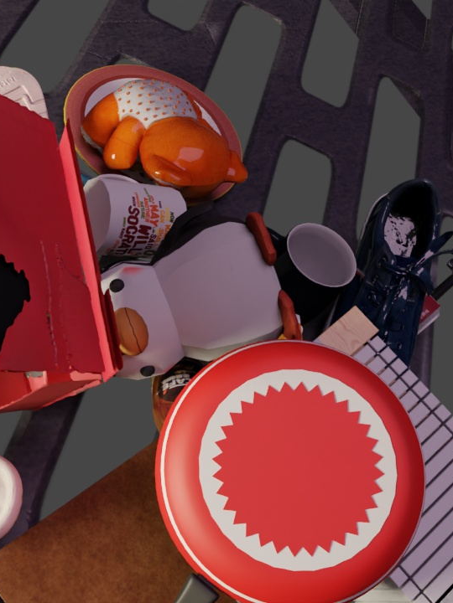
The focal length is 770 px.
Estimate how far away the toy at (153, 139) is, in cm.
87.6
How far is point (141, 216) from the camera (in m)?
0.75
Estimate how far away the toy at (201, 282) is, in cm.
69.6
